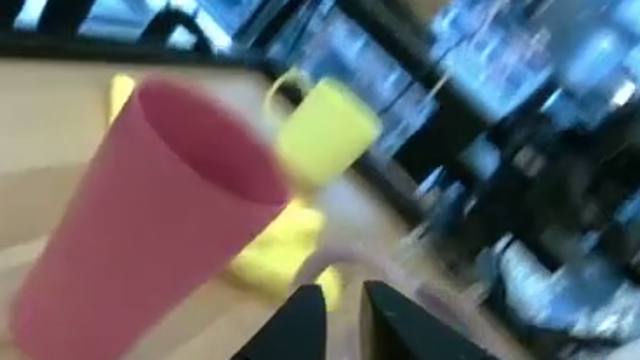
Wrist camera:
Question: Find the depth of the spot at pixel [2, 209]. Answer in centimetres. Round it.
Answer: 30 centimeters

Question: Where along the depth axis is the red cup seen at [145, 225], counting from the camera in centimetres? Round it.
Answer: 21 centimeters

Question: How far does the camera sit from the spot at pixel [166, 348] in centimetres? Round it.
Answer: 31 centimeters

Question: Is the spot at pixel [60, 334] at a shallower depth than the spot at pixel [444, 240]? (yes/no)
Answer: yes

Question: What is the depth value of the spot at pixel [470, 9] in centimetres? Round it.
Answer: 250 centimeters

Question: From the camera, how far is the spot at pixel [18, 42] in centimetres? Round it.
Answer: 40 centimeters

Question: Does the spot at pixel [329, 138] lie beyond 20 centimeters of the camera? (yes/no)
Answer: yes

